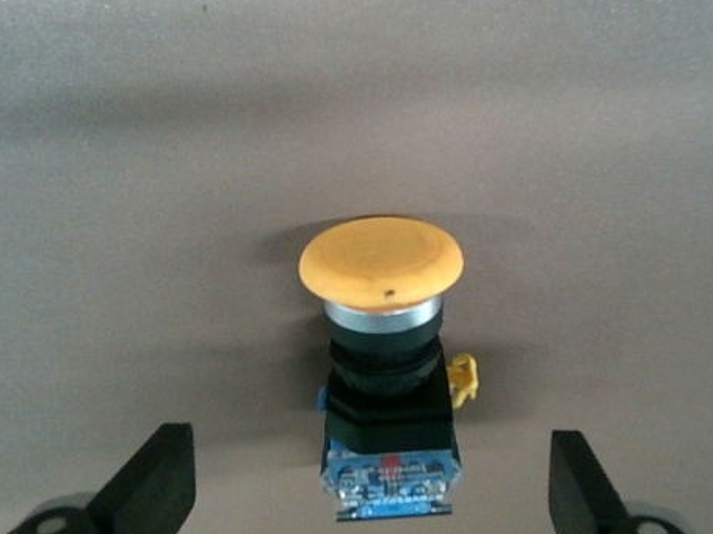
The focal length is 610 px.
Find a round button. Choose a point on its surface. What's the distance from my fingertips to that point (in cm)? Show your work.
Where the fingertips would meet: pixel (372, 463), depth: about 16.4 cm
Round button: pixel (372, 265), depth: about 13.4 cm
Ahead = object depth - fingertip depth = 13.4 - 16.4 = -3.0 cm
Right of the fingertips: about 0.2 cm
Down from the fingertips: about -5.5 cm
Straight-line distance = sqrt(ahead^2 + right^2 + down^2) = sqrt((-3.0)^2 + 0.2^2 + (-5.5)^2) = 6.3 cm
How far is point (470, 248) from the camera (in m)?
0.16
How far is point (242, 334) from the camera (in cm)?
17.0
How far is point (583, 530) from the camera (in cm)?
12.0
